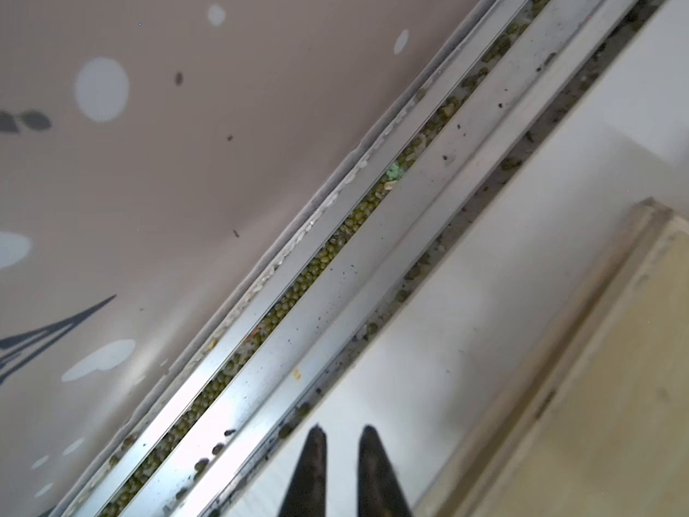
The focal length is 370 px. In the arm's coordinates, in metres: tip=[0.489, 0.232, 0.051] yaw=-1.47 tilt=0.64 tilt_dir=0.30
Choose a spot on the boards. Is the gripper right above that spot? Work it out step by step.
Boards: at (667, 397)
Spot straight below the gripper: (354, 404)
Error right in the picture ≈ 0.086 m
Error up in the picture ≈ 0.010 m
Picture right, in the arm's axes = (cos(yaw), sin(yaw)) = (cos(-1.47), sin(-1.47)) = (0.101, -0.995)
Picture up, in the arm's axes = (-sin(yaw), cos(yaw)) = (0.995, 0.101)
Move = error right × picture right + error up × picture up = 0.086 × (0.101, -0.995) + 0.010 × (0.995, 0.101) = (0.019, -0.085) m
New position = tip + move = (0.489, 0.232) + (0.019, -0.085) = (0.508, 0.147) m
Length of the move = √(0.019² + (-0.085)²) = 0.087 m
Lined up (within 0.02 m)? 0.087 ≥ 0.02, so no
